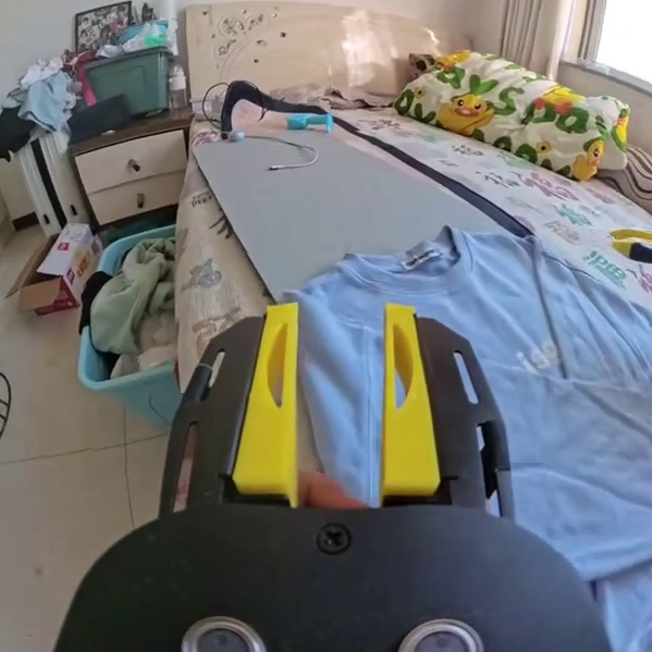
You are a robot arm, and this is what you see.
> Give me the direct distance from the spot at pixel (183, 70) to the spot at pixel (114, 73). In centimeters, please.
Estimated: 48.5 centimeters.
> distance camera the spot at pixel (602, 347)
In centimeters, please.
I'd estimate 35.3 centimeters.
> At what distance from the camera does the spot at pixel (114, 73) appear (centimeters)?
Estimated at 102.6 centimeters.
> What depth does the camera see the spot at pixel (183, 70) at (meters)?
That's 1.360 meters.
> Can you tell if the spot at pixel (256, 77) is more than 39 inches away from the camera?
Yes.
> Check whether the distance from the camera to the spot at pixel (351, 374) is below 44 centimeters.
Yes.
